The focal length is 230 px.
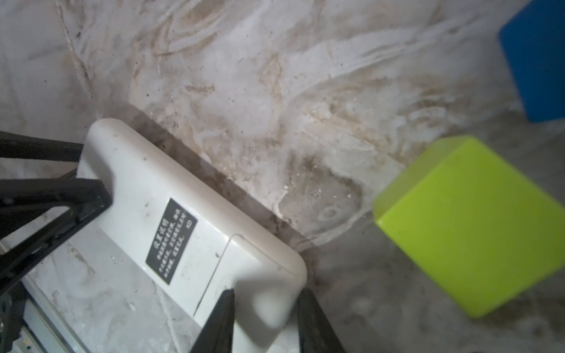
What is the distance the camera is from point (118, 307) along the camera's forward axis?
149mm

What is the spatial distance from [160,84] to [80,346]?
0.648ft

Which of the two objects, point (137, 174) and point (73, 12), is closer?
point (137, 174)

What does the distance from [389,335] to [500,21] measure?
0.356ft

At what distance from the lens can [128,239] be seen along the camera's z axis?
0.112 m

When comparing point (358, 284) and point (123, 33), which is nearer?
point (358, 284)

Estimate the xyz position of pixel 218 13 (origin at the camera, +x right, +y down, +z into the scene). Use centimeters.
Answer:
(-3.1, -7.3, 10.6)

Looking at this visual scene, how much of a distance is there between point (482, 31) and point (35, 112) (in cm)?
27.3

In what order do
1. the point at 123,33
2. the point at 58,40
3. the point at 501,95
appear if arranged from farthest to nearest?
the point at 58,40, the point at 123,33, the point at 501,95

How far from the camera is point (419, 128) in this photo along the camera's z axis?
8.5 cm

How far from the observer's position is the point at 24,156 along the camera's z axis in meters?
0.113

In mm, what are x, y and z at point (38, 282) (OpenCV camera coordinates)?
(-210, 86, 183)

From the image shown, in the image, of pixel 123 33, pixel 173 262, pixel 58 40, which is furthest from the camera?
pixel 58 40

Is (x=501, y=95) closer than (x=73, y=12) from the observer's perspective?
Yes

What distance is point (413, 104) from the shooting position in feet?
0.278

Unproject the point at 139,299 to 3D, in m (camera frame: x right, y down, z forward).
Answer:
(-0.091, 0.073, 0.140)

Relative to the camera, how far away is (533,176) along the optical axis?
3.01 inches

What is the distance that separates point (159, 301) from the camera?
0.135 meters

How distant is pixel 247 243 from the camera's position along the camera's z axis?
92 mm

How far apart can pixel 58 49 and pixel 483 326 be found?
0.888 ft

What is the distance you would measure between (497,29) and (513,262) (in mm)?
67

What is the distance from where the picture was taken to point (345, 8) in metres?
0.089

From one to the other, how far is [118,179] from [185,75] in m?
0.060
